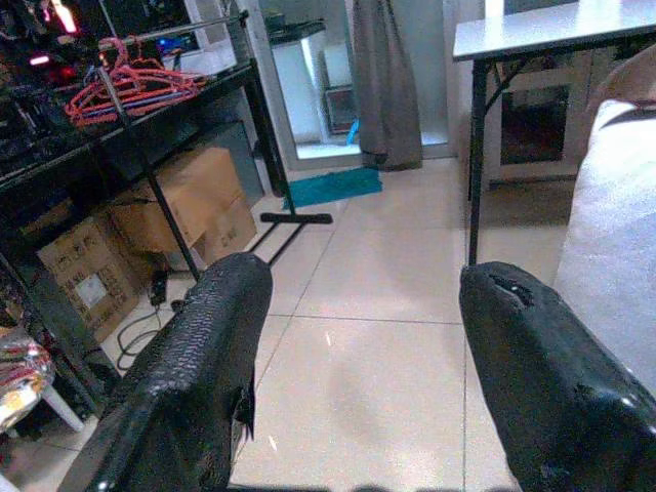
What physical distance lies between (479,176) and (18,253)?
1.12 metres

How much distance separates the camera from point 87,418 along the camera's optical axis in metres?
1.14

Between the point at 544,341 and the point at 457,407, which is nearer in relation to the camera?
the point at 544,341

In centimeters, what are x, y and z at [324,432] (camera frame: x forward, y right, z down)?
(98.7, -2.6, 44.4)

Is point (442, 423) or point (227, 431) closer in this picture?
point (227, 431)

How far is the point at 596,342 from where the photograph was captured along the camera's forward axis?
0.07 metres

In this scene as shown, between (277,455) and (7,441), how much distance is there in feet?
2.53

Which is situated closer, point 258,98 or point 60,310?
point 60,310

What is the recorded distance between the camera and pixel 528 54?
93.9 cm

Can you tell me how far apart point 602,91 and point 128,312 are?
1526 millimetres

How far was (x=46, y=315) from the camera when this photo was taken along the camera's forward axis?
38.27 inches

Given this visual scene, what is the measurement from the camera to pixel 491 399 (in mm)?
79

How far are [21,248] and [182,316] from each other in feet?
3.54

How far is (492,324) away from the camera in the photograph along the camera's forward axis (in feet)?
0.27

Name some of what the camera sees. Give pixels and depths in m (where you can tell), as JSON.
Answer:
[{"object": "rack", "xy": [63, 132], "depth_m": 1.127}, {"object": "doorway", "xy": [325, 97]}]

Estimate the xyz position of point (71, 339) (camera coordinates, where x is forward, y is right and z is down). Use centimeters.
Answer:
(102.8, -65.5, 23.7)

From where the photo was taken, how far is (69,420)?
3.571 ft

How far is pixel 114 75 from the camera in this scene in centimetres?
104.8
